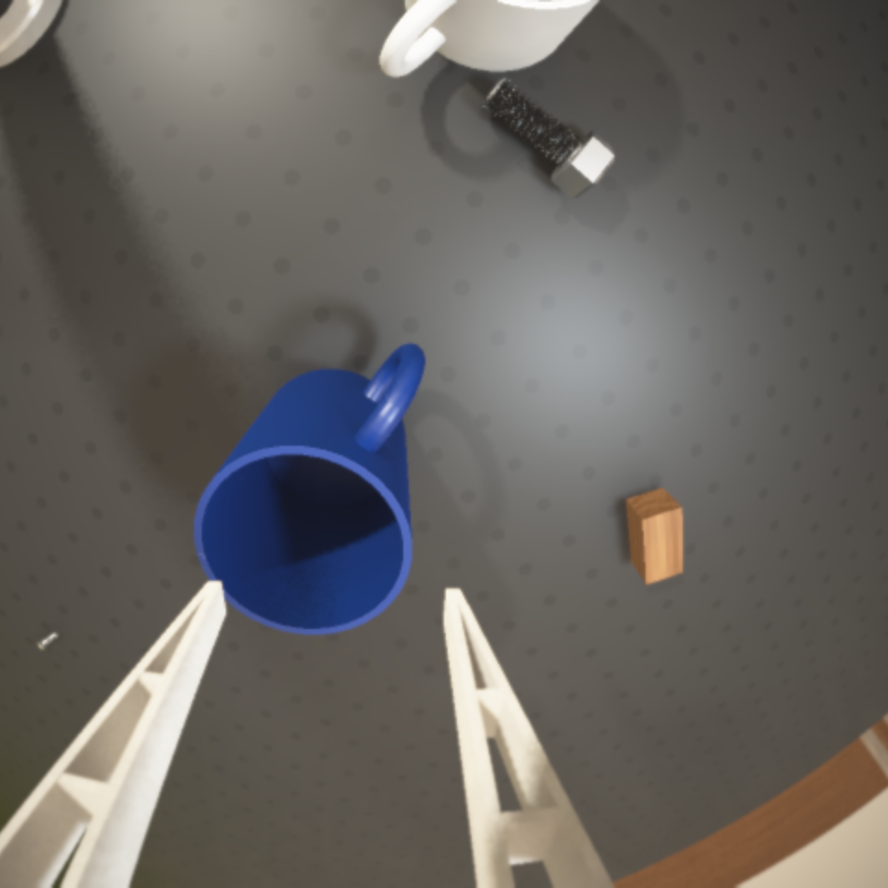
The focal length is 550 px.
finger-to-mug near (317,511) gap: 19.6cm
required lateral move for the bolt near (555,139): Right
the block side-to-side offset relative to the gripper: Right by 16.7cm
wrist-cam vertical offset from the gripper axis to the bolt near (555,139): Up by 12.8cm
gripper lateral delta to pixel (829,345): Right by 30.0cm
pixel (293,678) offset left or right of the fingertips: Left by 5.9cm
